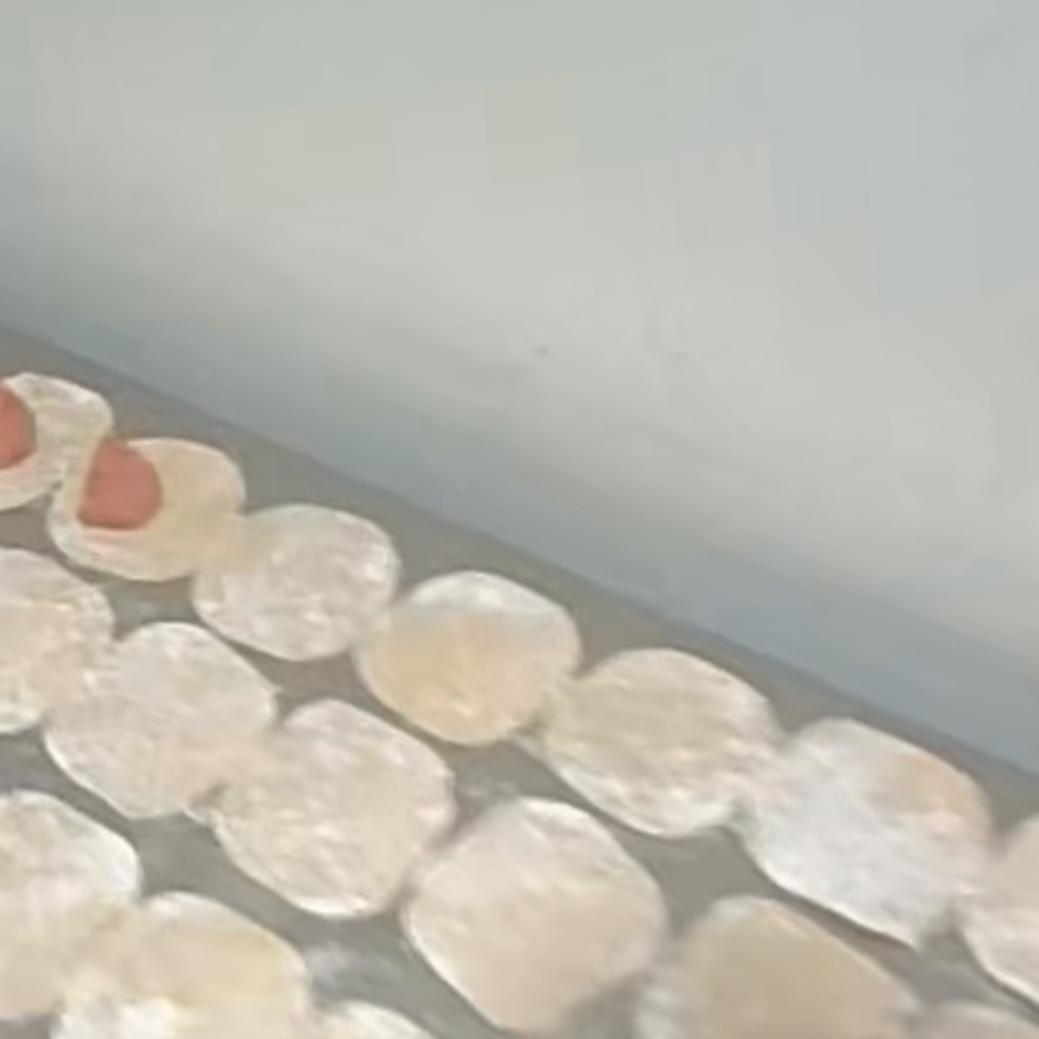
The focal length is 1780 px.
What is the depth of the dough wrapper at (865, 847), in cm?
63.9
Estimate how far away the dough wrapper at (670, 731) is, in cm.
66.7
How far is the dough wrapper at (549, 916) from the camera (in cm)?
62.4
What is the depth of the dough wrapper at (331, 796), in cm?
65.4
